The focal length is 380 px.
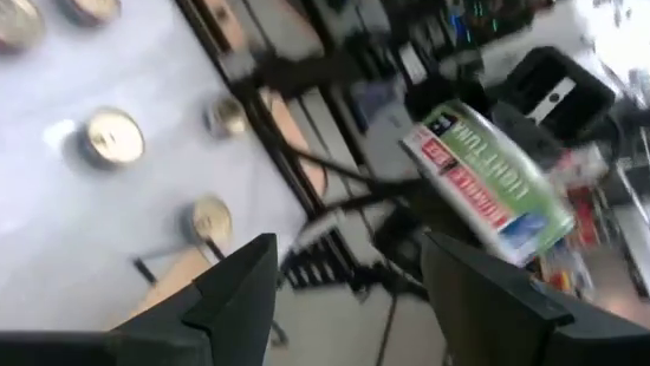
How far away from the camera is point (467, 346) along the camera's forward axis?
82 mm

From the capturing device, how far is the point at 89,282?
1.695ft

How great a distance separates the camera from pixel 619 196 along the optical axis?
413.1cm

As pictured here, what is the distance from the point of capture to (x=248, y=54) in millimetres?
918

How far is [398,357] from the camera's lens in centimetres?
292.2

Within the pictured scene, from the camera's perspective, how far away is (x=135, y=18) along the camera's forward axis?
695 millimetres

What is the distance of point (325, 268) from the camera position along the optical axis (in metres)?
1.062

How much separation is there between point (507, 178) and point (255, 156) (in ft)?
2.386

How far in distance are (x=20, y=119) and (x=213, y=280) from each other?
0.585 metres

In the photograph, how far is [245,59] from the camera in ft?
2.948

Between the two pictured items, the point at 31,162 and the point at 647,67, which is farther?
the point at 647,67

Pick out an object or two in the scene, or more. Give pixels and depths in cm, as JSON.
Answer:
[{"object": "held tin", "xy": [486, 177], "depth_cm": 20.7}]

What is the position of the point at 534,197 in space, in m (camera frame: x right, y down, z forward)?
(0.107, 0.008, 0.198)

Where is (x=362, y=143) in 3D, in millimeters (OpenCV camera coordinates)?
(116, -125, 1213)

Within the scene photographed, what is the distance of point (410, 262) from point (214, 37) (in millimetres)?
748

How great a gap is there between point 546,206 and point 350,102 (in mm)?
1026

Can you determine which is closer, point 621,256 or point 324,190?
point 324,190

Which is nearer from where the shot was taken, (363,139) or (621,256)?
(363,139)
